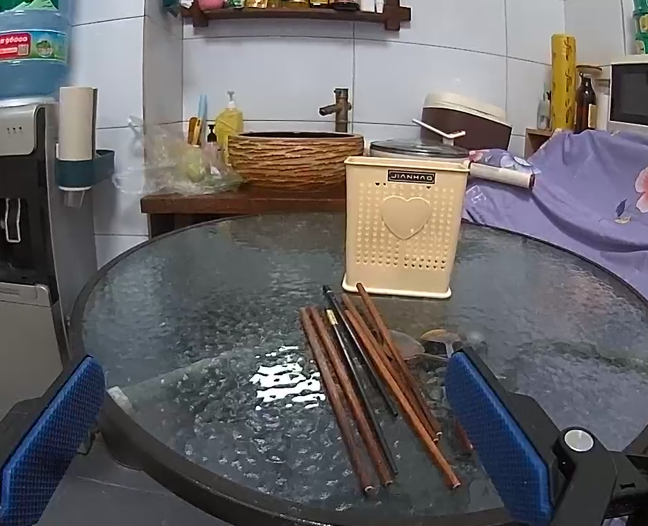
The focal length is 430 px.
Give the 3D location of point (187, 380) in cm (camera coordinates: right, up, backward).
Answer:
(-11.0, -9.8, -33.0)

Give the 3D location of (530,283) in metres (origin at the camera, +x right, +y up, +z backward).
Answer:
(0.295, -0.034, -0.557)

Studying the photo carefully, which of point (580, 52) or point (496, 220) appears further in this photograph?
point (580, 52)

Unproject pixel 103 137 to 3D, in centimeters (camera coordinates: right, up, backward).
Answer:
(-57.4, 32.7, -98.0)

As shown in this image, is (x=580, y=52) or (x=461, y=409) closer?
(x=461, y=409)

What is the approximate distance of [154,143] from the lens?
1.01 m

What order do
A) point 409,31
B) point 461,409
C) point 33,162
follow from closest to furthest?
point 461,409 < point 33,162 < point 409,31

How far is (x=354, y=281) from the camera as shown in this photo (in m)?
0.51

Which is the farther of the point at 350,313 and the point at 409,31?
the point at 409,31

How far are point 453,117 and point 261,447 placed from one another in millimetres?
1169

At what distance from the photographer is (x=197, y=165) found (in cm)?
104.9

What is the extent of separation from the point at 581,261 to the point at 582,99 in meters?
0.81

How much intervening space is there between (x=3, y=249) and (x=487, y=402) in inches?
42.57

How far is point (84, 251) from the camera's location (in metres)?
1.01

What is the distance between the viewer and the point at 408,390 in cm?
32.6

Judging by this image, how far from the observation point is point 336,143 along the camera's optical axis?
1042 millimetres

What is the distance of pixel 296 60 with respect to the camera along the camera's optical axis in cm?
132.8

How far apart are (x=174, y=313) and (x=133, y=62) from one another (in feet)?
2.67

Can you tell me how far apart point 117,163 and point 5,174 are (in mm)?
323

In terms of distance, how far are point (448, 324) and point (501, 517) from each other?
0.849 ft

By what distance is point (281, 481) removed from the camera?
23.8cm

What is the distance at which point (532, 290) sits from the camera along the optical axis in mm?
537

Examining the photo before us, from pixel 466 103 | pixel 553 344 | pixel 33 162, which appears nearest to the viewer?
pixel 553 344
